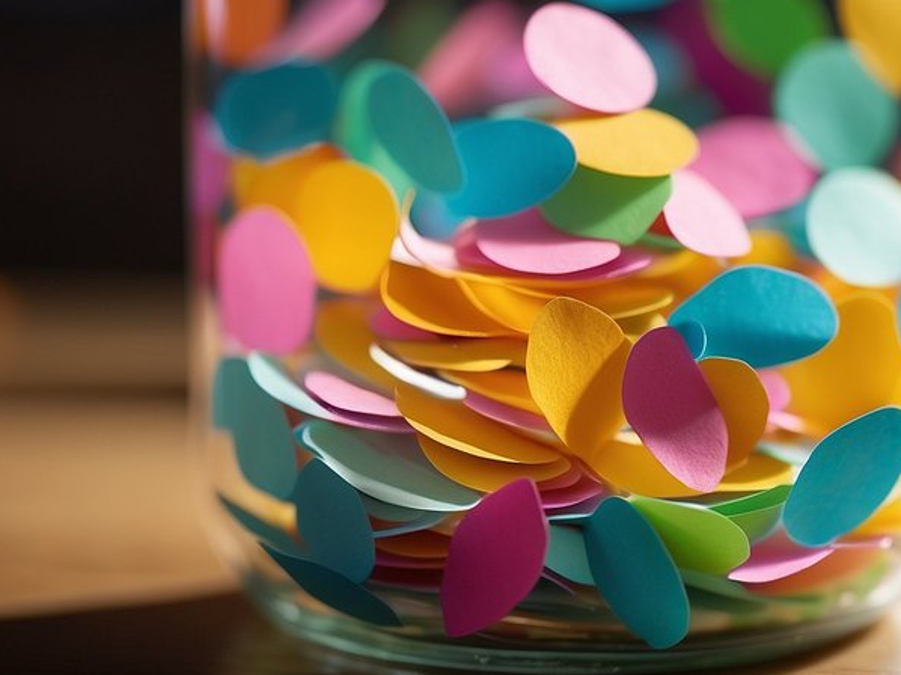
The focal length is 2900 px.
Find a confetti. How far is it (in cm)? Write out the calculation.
Location: (386, 467)
Edge pixels: (302, 428), (473, 503)
Size in the image = √((473 - 302)² + (503 - 428)²) = 187 px
Physical size ≈ 2.2 cm
Distance from the camera = focal length × physical size / size in the image = 2900 × 2.2 / 187 = 34.1 cm
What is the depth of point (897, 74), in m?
0.402
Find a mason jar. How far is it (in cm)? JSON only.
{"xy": [586, 100], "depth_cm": 35.2}
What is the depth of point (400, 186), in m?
0.354
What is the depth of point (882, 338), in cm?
35.4
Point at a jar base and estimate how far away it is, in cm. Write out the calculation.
Location: (558, 657)
Edge pixels: (255, 603), (870, 624)
Size in the image = √((870 - 255)² + (624 - 603)²) = 615 px
Physical size ≈ 7.3 cm
Distance from the camera = focal length × physical size / size in the image = 2900 × 7.3 / 615 = 34.4 cm
